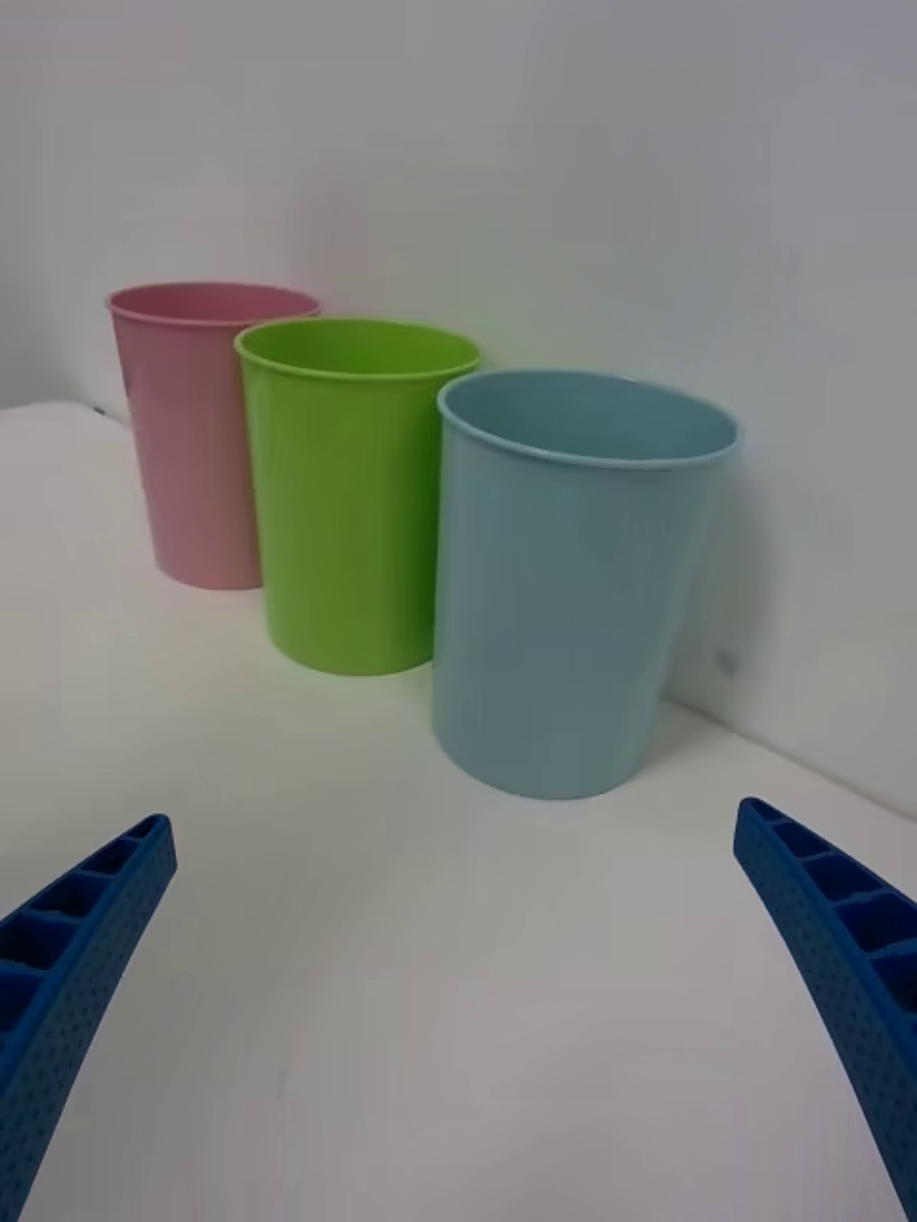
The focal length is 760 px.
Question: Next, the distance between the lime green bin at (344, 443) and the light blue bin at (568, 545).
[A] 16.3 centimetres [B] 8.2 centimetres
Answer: [A] 16.3 centimetres

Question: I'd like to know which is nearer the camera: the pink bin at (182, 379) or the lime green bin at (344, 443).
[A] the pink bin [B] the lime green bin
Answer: [B] the lime green bin

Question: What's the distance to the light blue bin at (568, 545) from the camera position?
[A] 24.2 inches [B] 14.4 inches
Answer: [B] 14.4 inches

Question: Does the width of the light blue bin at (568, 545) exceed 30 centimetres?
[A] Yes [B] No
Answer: [B] No

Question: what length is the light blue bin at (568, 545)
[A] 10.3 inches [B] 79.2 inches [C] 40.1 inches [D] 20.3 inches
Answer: [A] 10.3 inches

